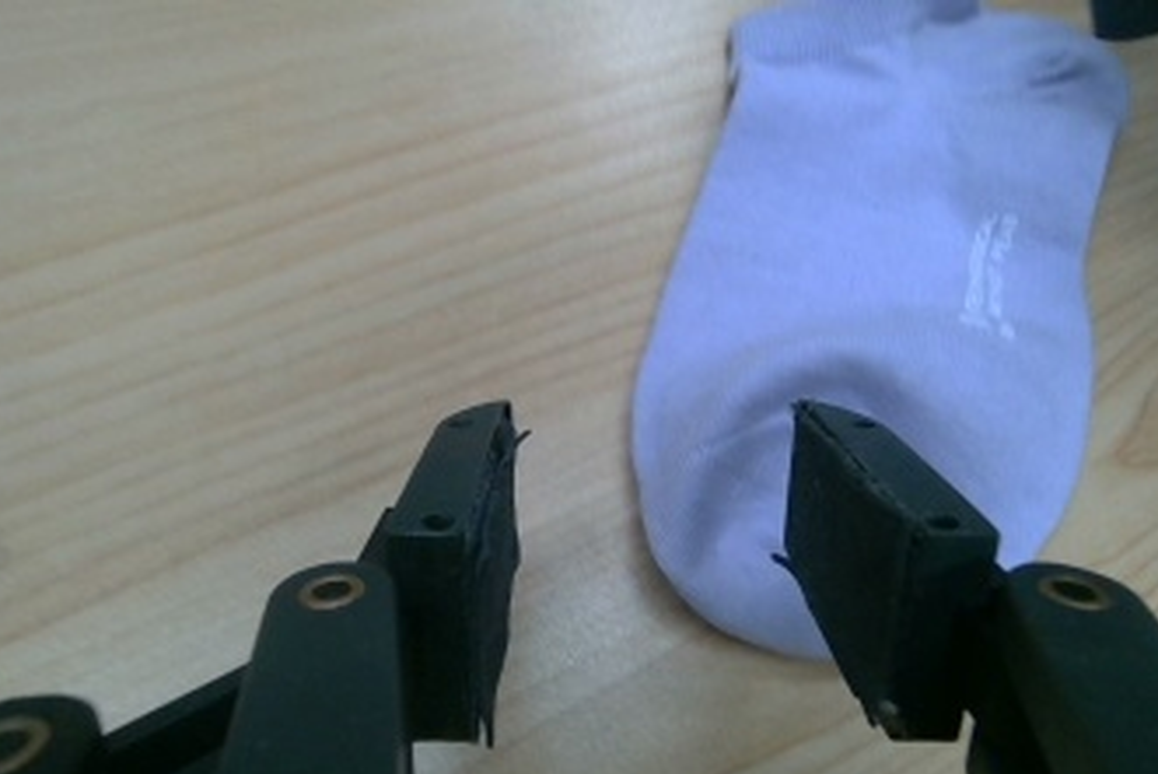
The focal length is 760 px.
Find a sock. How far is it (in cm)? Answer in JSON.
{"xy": [876, 288], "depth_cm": 15.4}
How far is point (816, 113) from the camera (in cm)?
17.6
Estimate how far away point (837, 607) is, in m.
0.086
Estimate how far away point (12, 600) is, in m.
0.120
